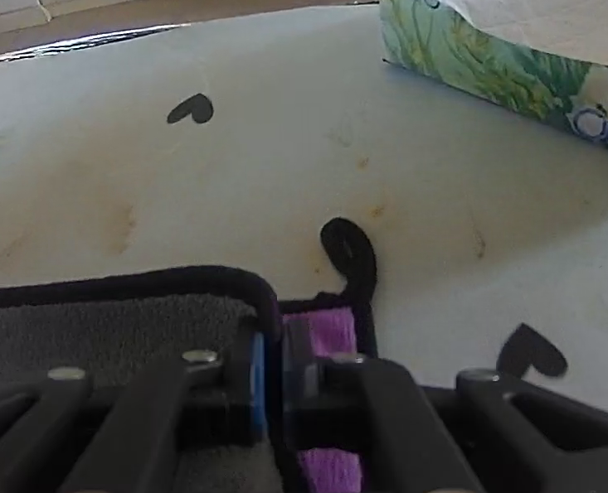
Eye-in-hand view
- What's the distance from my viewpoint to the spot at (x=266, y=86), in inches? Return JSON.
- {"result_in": 13.1}
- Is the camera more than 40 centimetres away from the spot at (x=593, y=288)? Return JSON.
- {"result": false}
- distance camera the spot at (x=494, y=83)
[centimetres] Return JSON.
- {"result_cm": 27.3}
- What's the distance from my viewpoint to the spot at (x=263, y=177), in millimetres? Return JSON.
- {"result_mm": 291}
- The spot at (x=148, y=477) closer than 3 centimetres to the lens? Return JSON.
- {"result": false}
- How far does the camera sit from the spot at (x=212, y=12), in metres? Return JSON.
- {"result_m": 1.748}
